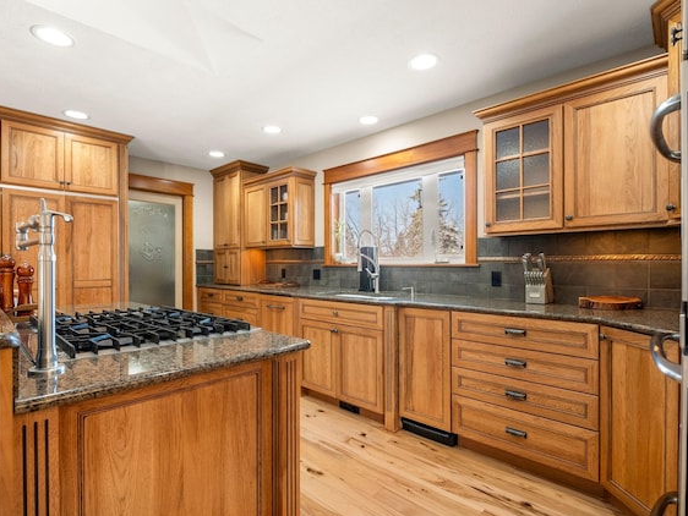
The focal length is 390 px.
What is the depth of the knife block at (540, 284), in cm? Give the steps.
Opposite edges: (538, 270), (538, 304)
Actual size ~ 21.2 cm
Size in the image = 304 - 270 = 34 px
Distance from the camera = focal length * actual size / size in the image = 390 * 21.2 / 34 = 243.2 cm
